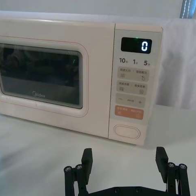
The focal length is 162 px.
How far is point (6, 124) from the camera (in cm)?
40.1
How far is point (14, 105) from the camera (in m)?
0.400
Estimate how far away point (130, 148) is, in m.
0.357
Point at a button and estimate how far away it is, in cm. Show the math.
Position in the image: (127, 130)
Opposite edges: (113, 129), (139, 134)
Size in pixels = √((139 − 113)² + (134 − 129)²) = 26 px
Actual size ≈ 5.6 cm
Depth = focal length × actual size ÷ size in pixels = 162 × 5.6 ÷ 26 = 34.9 cm
